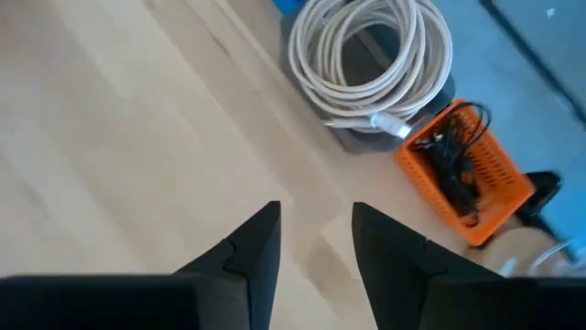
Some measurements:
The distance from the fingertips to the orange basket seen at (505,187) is 398 mm.
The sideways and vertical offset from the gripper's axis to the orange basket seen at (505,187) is 276 mm right and 113 mm down.
